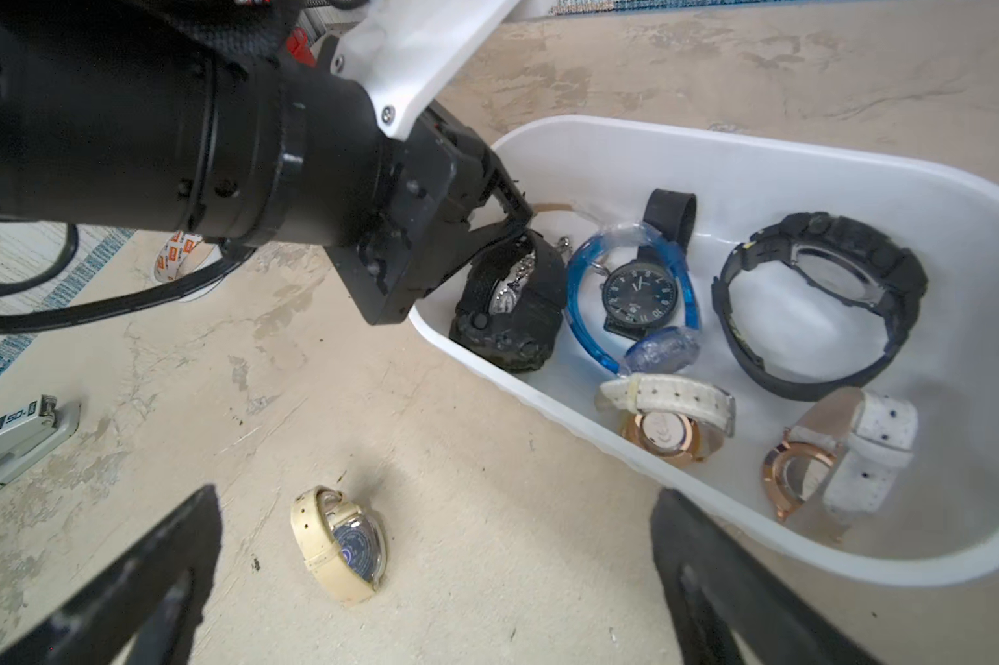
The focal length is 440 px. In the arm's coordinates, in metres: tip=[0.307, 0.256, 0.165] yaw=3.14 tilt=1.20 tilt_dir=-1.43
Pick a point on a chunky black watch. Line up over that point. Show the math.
Chunky black watch: at (849, 261)
Going straight down, the gripper lands at: (555, 604)
Offset right in the image ≈ 0.155 m
Offset up in the image ≈ 0.106 m
Image right, in the arm's axes = (cos(yaw), sin(yaw)) = (cos(3.14), sin(3.14)) = (-1.000, 0.002)
Image up, in the arm's axes = (-sin(yaw), cos(yaw)) = (-0.002, -1.000)
Move = offset right * image right + offset up * image up = 0.155 * (-1.000, 0.002) + 0.106 * (-0.002, -1.000) = (-0.155, -0.106) m
New position = tip + move = (0.307, 0.256) + (-0.155, -0.106) = (0.152, 0.150) m
Length of the move = sqrt((-0.155)^2 + (-0.106)^2) = 0.188 m
Lined up already (within 0.02 m)? 0.188 >= 0.02, so no
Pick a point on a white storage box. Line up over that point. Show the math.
White storage box: at (935, 533)
Going straight down, the gripper lands at: (555, 604)
Offset right in the image ≈ 0.152 m
Offset up in the image ≈ 0.017 m
Image right, in the arm's axes = (cos(yaw), sin(yaw)) = (cos(3.14), sin(3.14)) = (-1.000, 0.002)
Image up, in the arm's axes = (-sin(yaw), cos(yaw)) = (-0.002, -1.000)
Move = offset right * image right + offset up * image up = 0.152 * (-1.000, 0.002) + 0.017 * (-0.002, -1.000) = (-0.152, -0.017) m
New position = tip + move = (0.307, 0.256) + (-0.152, -0.017) = (0.155, 0.239) m
Length of the move = sqrt((-0.152)^2 + (-0.017)^2) = 0.153 m
Lined up already (within 0.02 m)? 0.153 >= 0.02, so no
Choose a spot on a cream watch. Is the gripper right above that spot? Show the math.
Cream watch: at (701, 407)
Going straight down, the gripper lands at: (555, 604)
Offset right in the image ≈ 0.076 m
Offset up in the image ≈ 0.051 m
Image right, in the arm's axes = (cos(yaw), sin(yaw)) = (cos(3.14), sin(3.14)) = (-1.000, 0.002)
Image up, in the arm's axes = (-sin(yaw), cos(yaw)) = (-0.002, -1.000)
Move = offset right * image right + offset up * image up = 0.076 * (-1.000, 0.002) + 0.051 * (-0.002, -1.000) = (-0.076, -0.051) m
New position = tip + move = (0.307, 0.256) + (-0.076, -0.051) = (0.231, 0.205) m
Length of the move = sqrt((-0.076)^2 + (-0.051)^2) = 0.092 m
Lined up (within 0.02 m)? 0.092 >= 0.02, so no
